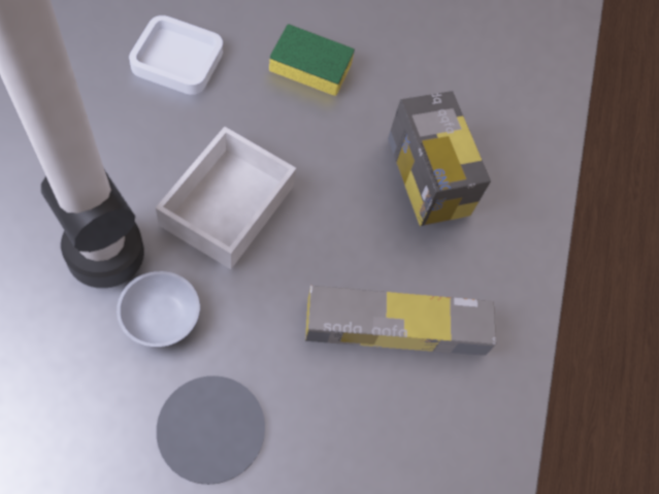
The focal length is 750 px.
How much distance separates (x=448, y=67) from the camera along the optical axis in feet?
3.15

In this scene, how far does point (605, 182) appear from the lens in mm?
1905

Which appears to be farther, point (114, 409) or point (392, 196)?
point (392, 196)

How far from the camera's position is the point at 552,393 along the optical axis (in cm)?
163.7

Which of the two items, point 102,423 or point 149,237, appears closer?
point 102,423

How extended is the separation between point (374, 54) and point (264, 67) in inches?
5.61

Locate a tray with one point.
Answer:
(176,55)

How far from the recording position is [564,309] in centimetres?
173.1

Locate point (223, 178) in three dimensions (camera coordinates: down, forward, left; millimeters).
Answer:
(-76, 845, 119)

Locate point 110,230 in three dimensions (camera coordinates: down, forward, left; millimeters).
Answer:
(-15, 690, 200)

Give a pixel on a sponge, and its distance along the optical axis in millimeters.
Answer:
[311, 59], 903 millimeters

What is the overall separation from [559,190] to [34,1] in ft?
2.09

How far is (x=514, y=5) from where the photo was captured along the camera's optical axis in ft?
3.35

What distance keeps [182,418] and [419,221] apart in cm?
33.4

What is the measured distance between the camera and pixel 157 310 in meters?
0.77

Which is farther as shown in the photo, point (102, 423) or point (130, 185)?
point (130, 185)

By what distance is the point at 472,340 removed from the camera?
755mm

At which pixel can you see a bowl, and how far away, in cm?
(158, 308), 76.8 cm

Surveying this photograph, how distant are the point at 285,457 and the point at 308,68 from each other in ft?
1.47

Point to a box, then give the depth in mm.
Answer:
[437,158], 800 mm

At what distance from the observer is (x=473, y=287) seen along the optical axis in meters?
0.82
